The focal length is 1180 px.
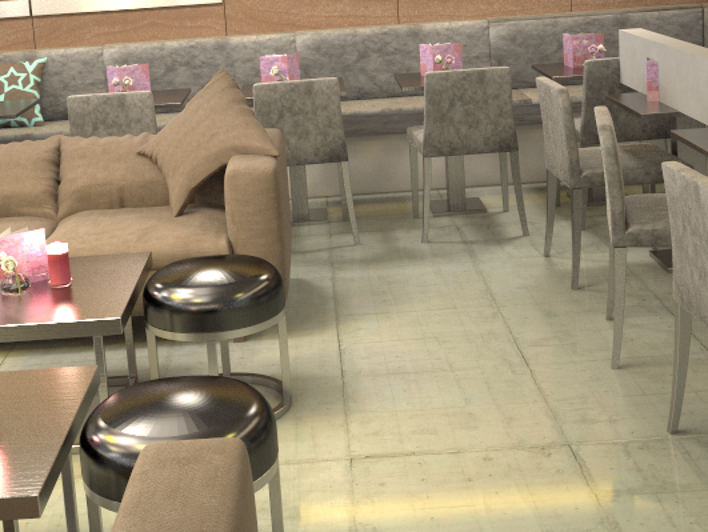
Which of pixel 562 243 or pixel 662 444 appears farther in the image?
pixel 562 243

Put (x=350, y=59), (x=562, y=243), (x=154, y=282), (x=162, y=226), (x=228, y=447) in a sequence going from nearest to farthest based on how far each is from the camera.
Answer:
(x=228, y=447)
(x=154, y=282)
(x=162, y=226)
(x=562, y=243)
(x=350, y=59)

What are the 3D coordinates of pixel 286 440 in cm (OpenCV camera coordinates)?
(-19, 48, 340)

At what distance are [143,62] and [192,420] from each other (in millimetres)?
4165

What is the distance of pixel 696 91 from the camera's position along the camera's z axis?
4131 mm

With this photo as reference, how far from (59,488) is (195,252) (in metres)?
1.08

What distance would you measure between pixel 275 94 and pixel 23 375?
97.5 inches

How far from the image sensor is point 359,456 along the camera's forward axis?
10.8 ft

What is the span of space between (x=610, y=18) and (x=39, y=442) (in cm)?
470

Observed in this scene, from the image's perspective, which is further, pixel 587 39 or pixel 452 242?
pixel 587 39

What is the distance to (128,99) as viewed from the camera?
504 centimetres

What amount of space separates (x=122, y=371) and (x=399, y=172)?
2616mm

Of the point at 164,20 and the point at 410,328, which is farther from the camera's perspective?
the point at 164,20

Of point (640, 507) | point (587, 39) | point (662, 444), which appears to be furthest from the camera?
point (587, 39)

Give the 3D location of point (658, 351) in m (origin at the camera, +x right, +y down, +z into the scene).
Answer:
(0.97, 0.27, 3.89)

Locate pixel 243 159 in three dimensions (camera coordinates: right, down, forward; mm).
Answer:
(-389, -373, 4129)

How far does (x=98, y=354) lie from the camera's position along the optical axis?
3.31m

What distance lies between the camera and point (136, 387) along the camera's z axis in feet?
8.73

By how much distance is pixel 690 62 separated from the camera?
4.17 meters

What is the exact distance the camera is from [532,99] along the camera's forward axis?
6073mm

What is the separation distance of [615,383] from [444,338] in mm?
664

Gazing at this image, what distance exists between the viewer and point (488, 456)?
3242mm

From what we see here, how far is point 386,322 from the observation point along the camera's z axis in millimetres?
4306
